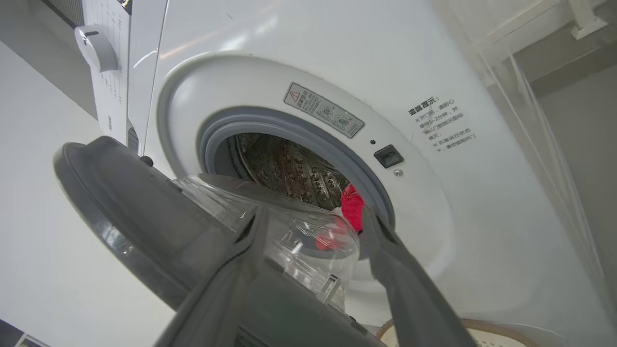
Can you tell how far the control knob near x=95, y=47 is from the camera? roughly 26.3 centimetres
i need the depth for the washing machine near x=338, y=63 roughly 17.3 centimetres
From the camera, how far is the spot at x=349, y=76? roughly 17.7 centimetres
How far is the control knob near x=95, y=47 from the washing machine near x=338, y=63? roughly 29.1 centimetres
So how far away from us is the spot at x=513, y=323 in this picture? roughly 32.7 centimetres
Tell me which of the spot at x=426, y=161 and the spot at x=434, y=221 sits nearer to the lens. the spot at x=426, y=161
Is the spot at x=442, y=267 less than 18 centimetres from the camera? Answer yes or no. no
